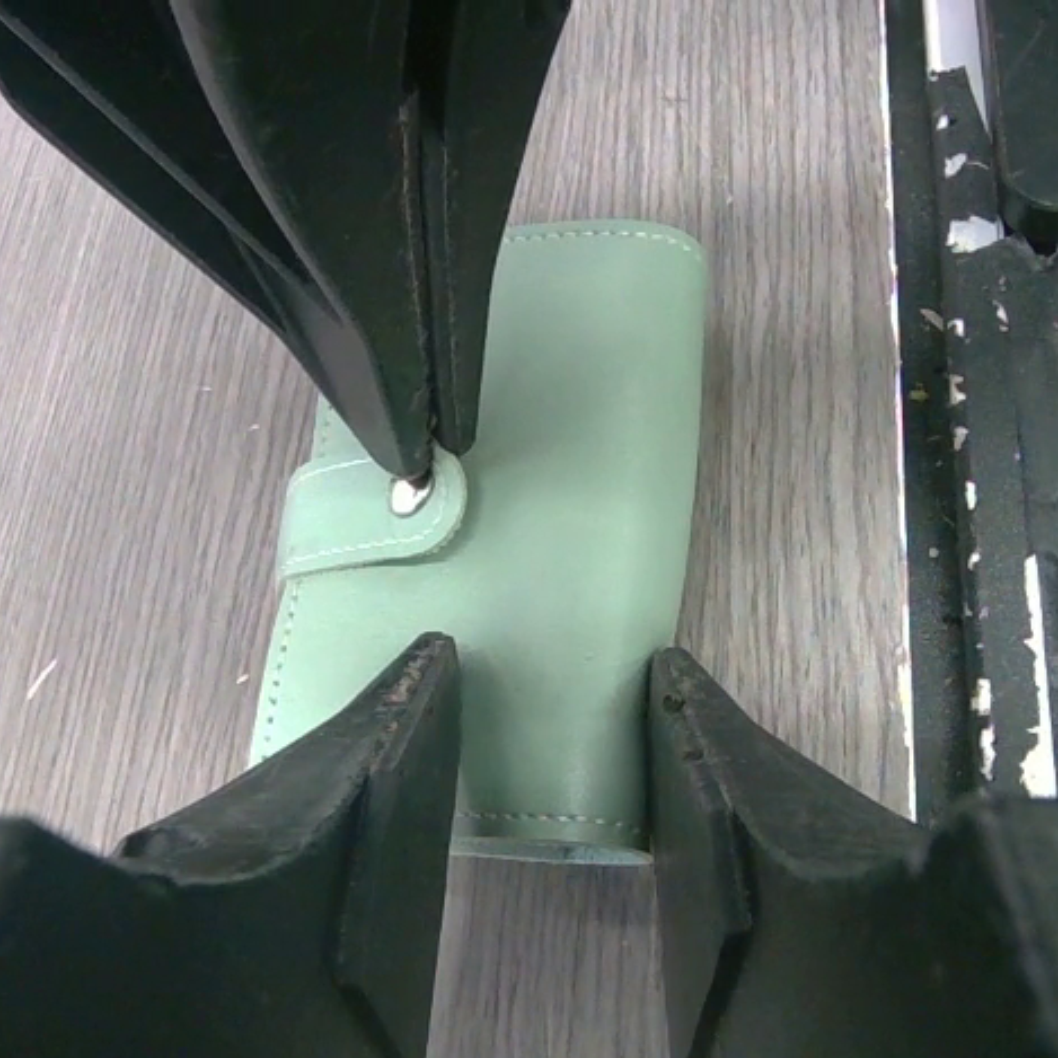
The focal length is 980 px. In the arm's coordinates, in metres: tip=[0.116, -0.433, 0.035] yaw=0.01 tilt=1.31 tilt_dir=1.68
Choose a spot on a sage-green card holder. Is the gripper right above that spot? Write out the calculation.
Sage-green card holder: at (529, 565)
Spot straight below the gripper: (549, 664)
Offset right in the picture ≈ -0.001 m
Offset up in the picture ≈ 0.014 m
Picture right, in the arm's axes = (cos(yaw), sin(yaw)) = (cos(0.01), sin(0.01)) = (1.000, 0.010)
Picture up, in the arm's axes = (-sin(yaw), cos(yaw)) = (-0.010, 1.000)
Move = offset right × picture right + offset up × picture up = -0.001 × (1.000, 0.010) + 0.014 × (-0.010, 1.000) = (-0.001, 0.014) m
New position = tip + move = (0.116, -0.433) + (-0.001, 0.014) = (0.115, -0.419) m
Distance to move = √((-0.001)² + 0.014²) = 0.014 m
Lined up (within 0.02 m)? 0.014 < 0.02, so yes
